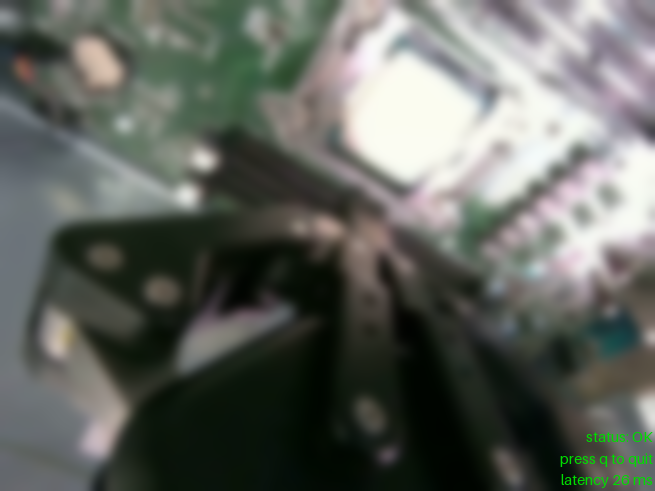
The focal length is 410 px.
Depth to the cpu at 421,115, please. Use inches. approximately 5.9 inches
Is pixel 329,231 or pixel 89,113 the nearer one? pixel 329,231
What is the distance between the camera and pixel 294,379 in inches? approximately 2.8 inches
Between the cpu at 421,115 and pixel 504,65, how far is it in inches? approximately 1.3 inches
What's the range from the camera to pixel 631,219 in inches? approximately 6.7 inches
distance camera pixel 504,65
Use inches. approximately 5.5 inches
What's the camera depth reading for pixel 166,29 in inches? approximately 6.0 inches
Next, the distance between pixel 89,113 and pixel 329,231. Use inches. approximately 5.2 inches
